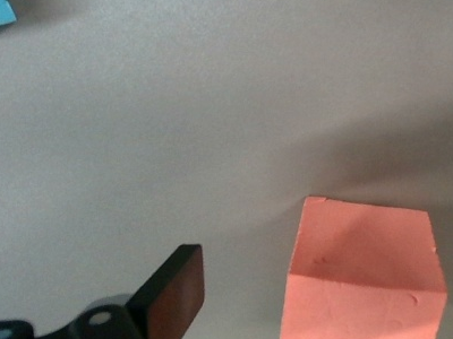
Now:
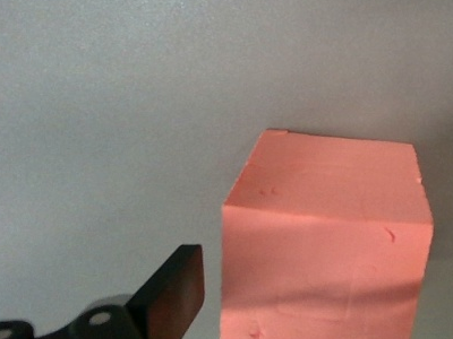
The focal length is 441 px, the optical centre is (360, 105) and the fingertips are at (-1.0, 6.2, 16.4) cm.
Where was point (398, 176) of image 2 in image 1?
[417, 245]
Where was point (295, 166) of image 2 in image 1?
[336, 235]
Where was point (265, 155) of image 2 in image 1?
[312, 223]
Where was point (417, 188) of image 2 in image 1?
[433, 257]
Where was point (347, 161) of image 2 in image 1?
[376, 229]
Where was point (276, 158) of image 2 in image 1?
[321, 227]
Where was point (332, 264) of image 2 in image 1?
[368, 321]
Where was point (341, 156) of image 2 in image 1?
[371, 224]
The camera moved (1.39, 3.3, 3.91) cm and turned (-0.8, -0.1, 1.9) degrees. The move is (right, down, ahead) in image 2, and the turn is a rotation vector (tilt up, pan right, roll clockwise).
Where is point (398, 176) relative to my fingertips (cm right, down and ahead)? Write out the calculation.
In image 1: (417, 245)
Lens distortion: small
With the camera's turn undone = (417, 245) rotated by (0.8, 0.1, -1.9) degrees = (422, 236)
Parallax in y = 236 - 176 = 60 px
Pixels from centre = 236 - 105 = 131 px
Depth = (focal length * move down - pixels from centre * move ahead) / parallax = (441 * 3.3 - 131 * 3.91) / 60 = (1455.3 - 512.21) / 60 = 943.09 / 60 = 15.7 cm
Right of the camera = (x - centre x) * depth / focal length = (398 - 360) * 15.7 / 441 = 1.4 cm
Down from the camera = (y - centre y) * depth / focal length = (176 - 105) * 15.7 / 441 = 2.5 cm
From the fingertips = (right, down, depth) - fingertips = (1.4, 2.5, 15.7) - (-1.0, 6.2, 16.4) = (2.4, -3.7, -0.7) cm
If I closed now, would that point be between the fingertips? no
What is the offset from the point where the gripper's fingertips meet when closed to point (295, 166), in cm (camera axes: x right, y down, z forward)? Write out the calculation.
In image 1: (336, 235)
Lens distortion: small
With the camera's turn undone = (336, 235) rotated by (0.8, 0.1, -1.9) degrees = (341, 229)
Parallax in y = 229 - 166 = 63 px
Pixels from centre = 229 - 105 = 124 px
Depth = (focal length * move down - pixels from centre * move ahead) / parallax = (441 * 3.3 - 124 * 3.91) / 63 = (1455.3 - 484.84) / 63 = 970.46 / 63 = 15.4 cm
Right of the camera = (x - centre x) * depth / focal length = (295 - 360) * 15.4 / 441 = -2.3 cm
Down from the camera = (y - centre y) * depth / focal length = (166 - 105) * 15.4 / 441 = 2.1 cm
From the fingertips = (right, down, depth) - fingertips = (-2.3, 2.1, 15.4) - (-1.0, 6.2, 16.4) = (-1.3, -4.1, -1.0) cm
If I closed now, would that point be between the fingertips? no
